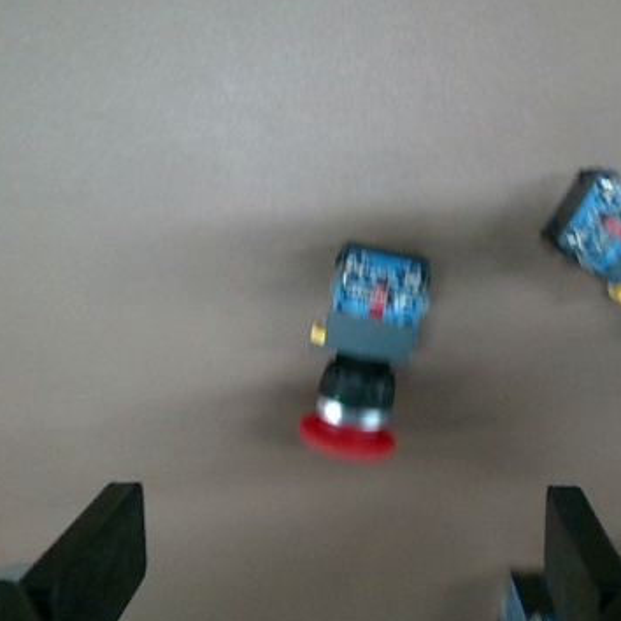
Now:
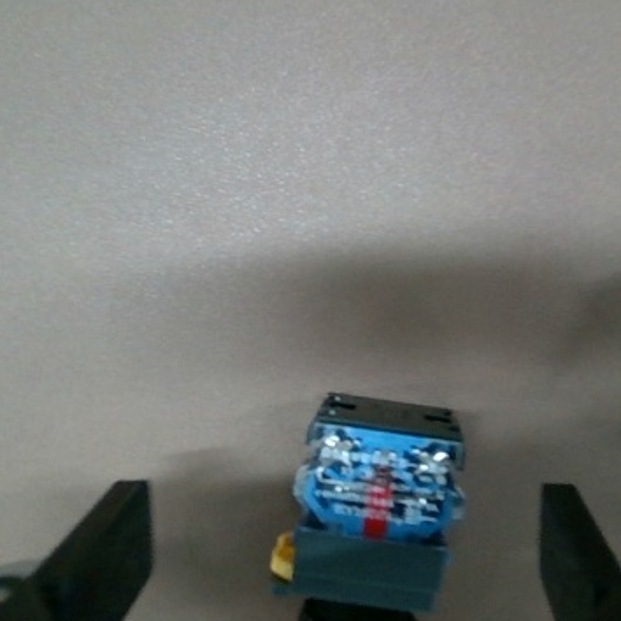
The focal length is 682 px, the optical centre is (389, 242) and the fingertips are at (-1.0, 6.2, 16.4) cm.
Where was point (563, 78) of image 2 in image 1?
[508, 48]
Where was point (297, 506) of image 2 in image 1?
[329, 300]
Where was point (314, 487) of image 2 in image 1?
[340, 290]
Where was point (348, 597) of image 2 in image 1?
[357, 353]
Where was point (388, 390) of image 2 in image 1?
[385, 242]
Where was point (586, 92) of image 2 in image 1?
[522, 59]
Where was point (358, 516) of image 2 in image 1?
[366, 307]
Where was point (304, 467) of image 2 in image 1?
[335, 278]
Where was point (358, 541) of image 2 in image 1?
[366, 321]
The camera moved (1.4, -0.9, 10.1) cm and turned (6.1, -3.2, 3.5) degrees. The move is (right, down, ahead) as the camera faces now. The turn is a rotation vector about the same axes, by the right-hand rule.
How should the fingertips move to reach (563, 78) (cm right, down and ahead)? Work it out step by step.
Same point in image 1: (508, 48)
Lens distortion: small
Corrected for the turn = (508, 48) rotated by (-6.1, 3.2, -3.5) degrees = (534, 115)
Shift in y = 115 - 78 = 37 px
Pixels from centre = 115 - 242 = -127 px
Depth = (focal length · move down - pixels from centre · move ahead) / shift = (682 · (-0.9) - (-127) · 10.1) / 37 = (-613.8 - (-1282.7)) / 37 = 668.9 / 37 = 18.1 cm
Right of the camera = (x - centre x) · depth / focal length = (563 - 389) · 18.1 / 682 = 4.6 cm
Down from the camera = (y - centre y) · depth / focal length = (78 - 242) · 18.1 / 682 = -4.4 cm
From the fingertips = (right, down, depth) - fingertips = (4.6, -4.4, 18.1) - (-1.0, 6.2, 16.4) = (5.6, -10.6, 1.7) cm
Is that point where the fingertips would close? no
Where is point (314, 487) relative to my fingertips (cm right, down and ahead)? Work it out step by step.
Same point in image 1: (340, 290)
Lens distortion: small
Corrected for the turn = (340, 290) rotated by (-6.1, 3.2, -3.5) degrees = (383, 365)
Shift in y = 365 - 487 = -122 px
Pixels from centre = 365 - 242 = 123 px
Depth = (focal length · move down - pixels from centre · move ahead) / shift = (682 · (-0.9) - 123 · 10.1) / (-122) = (-613.8 - 1242.3) / (-122) = -1856.1 / (-122) = 15.2 cm
Right of the camera = (x - centre x) · depth / focal length = (314 - 389) · 15.2 / 682 = -1.7 cm
Down from the camera = (y - centre y) · depth / focal length = (487 - 242) · 15.2 / 682 = 5.5 cm
From the fingertips = (right, down, depth) - fingertips = (-1.7, 5.5, 15.2) - (-1.0, 6.2, 16.4) = (-0.7, -0.7, -1.2) cm
Is that point where the fingertips would close? yes
